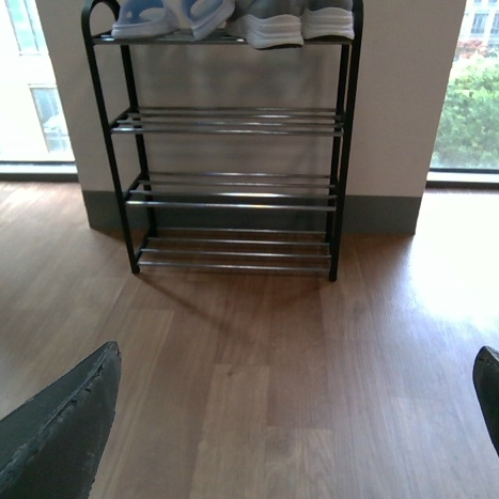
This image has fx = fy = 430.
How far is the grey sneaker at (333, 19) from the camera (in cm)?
69.5
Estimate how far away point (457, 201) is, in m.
1.41
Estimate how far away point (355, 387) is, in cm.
74.1
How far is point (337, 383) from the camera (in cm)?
75.0
